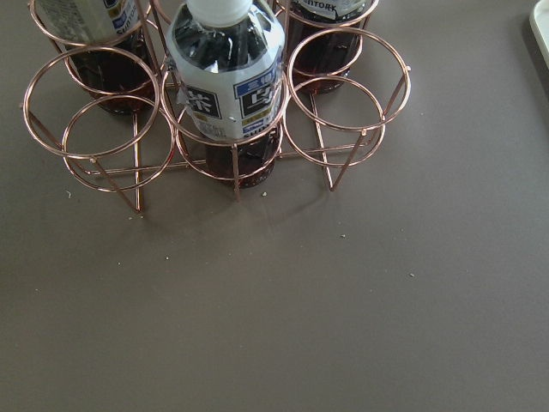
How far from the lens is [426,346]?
1.105 feet

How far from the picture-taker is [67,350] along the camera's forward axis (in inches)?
12.56

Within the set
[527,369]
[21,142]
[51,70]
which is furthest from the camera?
[51,70]

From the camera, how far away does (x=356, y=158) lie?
1.281ft

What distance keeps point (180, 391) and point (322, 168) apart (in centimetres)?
23.0

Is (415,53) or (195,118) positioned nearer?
(195,118)

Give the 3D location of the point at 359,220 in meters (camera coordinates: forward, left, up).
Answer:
(0.370, -0.079, -0.011)

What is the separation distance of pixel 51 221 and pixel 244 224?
169 millimetres

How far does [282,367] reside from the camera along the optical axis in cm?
32.5

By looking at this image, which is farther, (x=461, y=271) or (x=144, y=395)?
(x=461, y=271)

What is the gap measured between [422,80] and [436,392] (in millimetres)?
305

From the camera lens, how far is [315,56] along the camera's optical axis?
35.0 centimetres

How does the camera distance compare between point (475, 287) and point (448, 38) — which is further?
point (448, 38)

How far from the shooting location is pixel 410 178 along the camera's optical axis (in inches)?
15.22

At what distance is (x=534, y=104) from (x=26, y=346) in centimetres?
53.5

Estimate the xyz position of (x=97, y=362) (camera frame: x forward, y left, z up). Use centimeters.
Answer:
(31.8, 14.2, -12.3)

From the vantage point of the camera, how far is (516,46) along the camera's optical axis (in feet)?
1.467

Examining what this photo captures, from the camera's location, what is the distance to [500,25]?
1.494ft

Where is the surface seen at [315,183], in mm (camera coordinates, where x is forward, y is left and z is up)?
(379, -38, 24)

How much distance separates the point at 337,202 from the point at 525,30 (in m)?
0.314

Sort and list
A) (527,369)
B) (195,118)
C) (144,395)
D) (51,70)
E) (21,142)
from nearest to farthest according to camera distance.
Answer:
(195,118) → (144,395) → (527,369) → (21,142) → (51,70)

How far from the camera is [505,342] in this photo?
1.119 ft

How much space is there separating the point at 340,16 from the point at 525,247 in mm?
267
